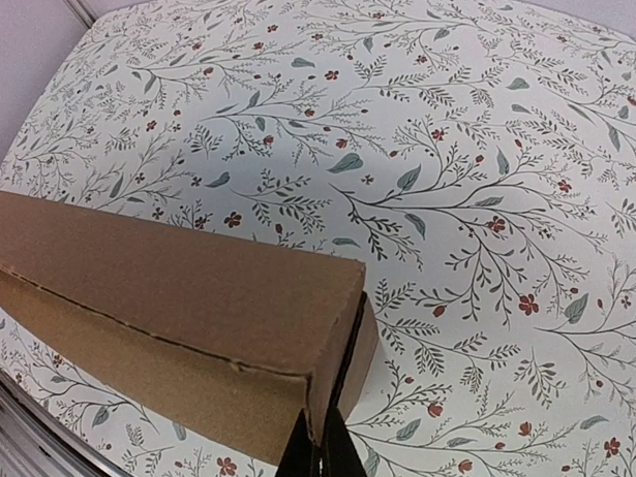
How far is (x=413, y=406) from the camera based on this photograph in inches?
9.76

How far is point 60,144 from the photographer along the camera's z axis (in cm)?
44.2

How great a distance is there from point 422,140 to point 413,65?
0.362ft

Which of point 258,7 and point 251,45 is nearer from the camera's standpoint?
point 251,45

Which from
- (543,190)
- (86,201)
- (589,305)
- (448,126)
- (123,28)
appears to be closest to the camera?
(589,305)

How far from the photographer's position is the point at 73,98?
480mm

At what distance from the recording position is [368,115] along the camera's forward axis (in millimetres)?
347

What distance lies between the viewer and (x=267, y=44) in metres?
0.417

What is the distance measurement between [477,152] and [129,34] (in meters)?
0.619

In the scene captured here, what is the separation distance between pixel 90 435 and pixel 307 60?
0.495 metres

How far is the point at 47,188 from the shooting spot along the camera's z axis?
41.3 cm

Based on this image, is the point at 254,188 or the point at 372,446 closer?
the point at 372,446

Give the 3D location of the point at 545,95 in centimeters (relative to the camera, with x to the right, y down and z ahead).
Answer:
(25.9, -16.3, 32.1)

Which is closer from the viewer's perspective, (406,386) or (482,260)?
(406,386)

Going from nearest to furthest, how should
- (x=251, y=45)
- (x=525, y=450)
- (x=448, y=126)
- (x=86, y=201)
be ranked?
(x=525, y=450) < (x=448, y=126) < (x=86, y=201) < (x=251, y=45)

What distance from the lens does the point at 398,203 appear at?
30.8 centimetres

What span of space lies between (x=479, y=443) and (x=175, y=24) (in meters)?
0.696

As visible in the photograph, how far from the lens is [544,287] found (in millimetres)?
258

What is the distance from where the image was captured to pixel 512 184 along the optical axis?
29.4 cm

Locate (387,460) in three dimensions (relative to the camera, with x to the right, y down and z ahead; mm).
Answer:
(15, 47, 64)

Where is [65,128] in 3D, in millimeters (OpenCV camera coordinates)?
(-410, -180, 454)

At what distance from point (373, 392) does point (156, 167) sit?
0.331 metres

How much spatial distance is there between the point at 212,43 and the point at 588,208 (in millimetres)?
515
